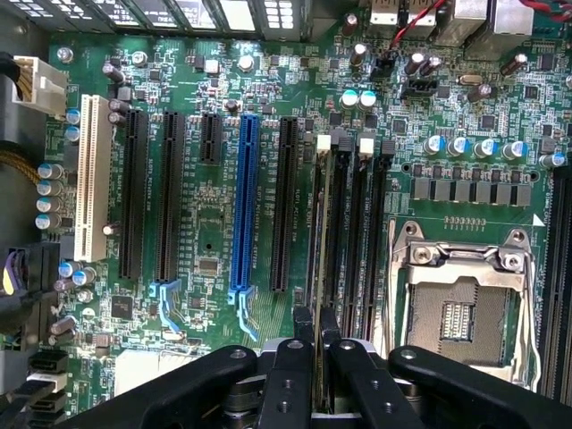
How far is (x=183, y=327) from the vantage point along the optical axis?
0.635ft

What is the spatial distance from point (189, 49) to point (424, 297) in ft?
0.596

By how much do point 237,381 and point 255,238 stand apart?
100 mm

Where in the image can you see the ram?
(322,242)

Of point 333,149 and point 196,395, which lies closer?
point 196,395

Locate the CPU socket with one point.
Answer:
[460,313]

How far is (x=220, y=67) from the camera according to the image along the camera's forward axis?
0.188 metres

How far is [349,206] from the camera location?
185 millimetres

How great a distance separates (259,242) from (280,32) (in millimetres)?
109

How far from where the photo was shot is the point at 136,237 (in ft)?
0.618

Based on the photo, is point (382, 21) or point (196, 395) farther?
point (382, 21)

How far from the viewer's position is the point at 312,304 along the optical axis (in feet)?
0.616

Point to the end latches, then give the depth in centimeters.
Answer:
[323,142], 16.9 centimeters

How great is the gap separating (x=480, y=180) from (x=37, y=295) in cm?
23.6

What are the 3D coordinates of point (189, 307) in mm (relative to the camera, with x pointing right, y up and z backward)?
(-52, -49, -193)

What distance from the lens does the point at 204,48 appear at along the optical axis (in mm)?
188

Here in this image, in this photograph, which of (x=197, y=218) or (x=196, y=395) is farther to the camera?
(x=197, y=218)

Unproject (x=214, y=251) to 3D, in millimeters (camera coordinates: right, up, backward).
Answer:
(-39, -18, -192)

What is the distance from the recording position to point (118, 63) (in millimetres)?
190

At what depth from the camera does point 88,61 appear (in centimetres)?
19.0
